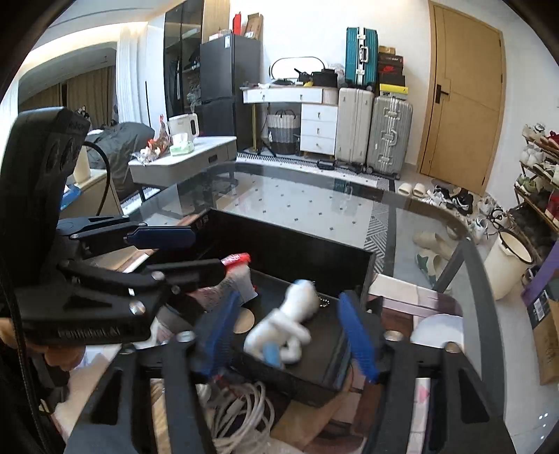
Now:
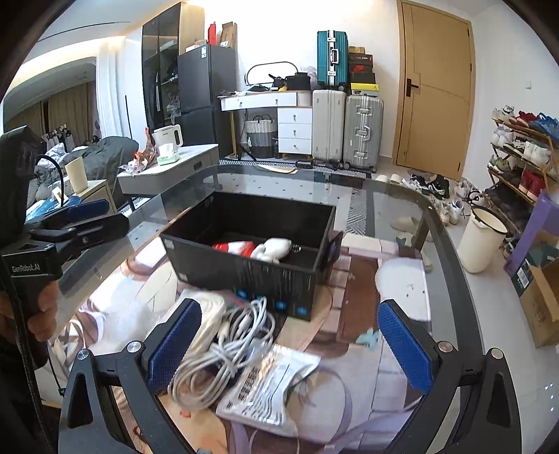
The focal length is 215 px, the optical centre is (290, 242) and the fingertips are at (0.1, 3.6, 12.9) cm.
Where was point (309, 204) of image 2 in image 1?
[340, 247]
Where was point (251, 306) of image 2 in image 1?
[243, 388]
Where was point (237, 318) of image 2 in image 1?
[224, 403]
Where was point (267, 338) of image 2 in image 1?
[263, 432]
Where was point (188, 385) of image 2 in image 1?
out of view
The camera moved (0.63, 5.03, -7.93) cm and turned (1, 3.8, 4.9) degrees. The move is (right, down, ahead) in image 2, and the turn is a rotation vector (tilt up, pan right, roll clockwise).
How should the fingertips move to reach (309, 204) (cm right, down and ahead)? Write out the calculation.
Match in image 1: (340, 247)
Lens distortion: small
Without the rotation = (340, 247) rotated by (-1, -3.8, -4.9) degrees = (326, 247)
Shift in y = 247 - 204 = 43 px
Pixels from centre = 247 - 242 = 5 px
Depth = (focal length * move down - pixels from centre * move ahead) / shift = (215 * 5.03 - 5 * (-7.93)) / 43 = (1081.45 - (-39.65)) / 43 = 1121.1 / 43 = 26.1 cm
Right of the camera = (x - centre x) * depth / focal length = (309 - 290) * 26.1 / 215 = 2.3 cm
Down from the camera = (y - centre y) * depth / focal length = (204 - 242) * 26.1 / 215 = -4.6 cm
Offset = (right, down, depth) - fingertips = (2.3, -4.6, 26.1) - (0.1, 3.6, 12.9) = (2.2, -8.2, 13.2) cm
Between the fingers? no
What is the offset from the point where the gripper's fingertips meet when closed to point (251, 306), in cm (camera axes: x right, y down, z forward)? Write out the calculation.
Match in image 1: (243, 388)
Lens distortion: too large to triangulate
Depth: about 19.3 cm
Right of the camera: about -3.6 cm
Down from the camera: about 6.0 cm
Offset = (right, down, depth) - fingertips = (-3.6, 6.0, 19.3) - (0.1, 3.6, 12.9) = (-3.7, 2.4, 6.4) cm
Between the fingers? no
